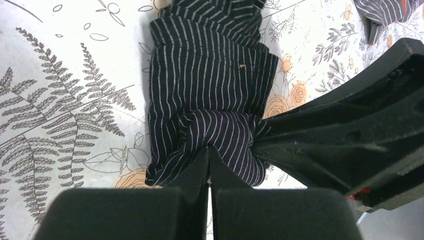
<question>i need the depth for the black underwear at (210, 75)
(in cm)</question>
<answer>I'd say 15.9 cm.</answer>
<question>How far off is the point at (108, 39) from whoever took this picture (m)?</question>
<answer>The depth is 0.133 m.</answer>
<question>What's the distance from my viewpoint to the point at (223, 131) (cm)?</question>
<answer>Roughly 15.0 cm.</answer>
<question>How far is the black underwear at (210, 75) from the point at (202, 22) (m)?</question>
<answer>About 0.038 m apart.</answer>
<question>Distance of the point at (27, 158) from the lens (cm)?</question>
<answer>Roughly 11.7 cm from the viewpoint.</answer>
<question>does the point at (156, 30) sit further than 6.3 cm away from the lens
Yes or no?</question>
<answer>Yes.</answer>
